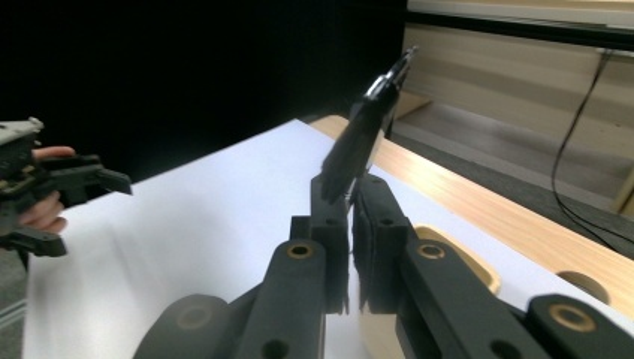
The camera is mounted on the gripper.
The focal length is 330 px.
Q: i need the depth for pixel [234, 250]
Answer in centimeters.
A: 42.2 cm
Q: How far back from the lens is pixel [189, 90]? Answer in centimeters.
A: 89.5 cm
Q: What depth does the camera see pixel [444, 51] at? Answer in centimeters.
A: 150.3 cm
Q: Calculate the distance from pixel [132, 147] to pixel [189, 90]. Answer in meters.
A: 0.214 m
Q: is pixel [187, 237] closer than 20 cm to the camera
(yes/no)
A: no
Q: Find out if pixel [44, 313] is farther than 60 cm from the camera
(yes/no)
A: no
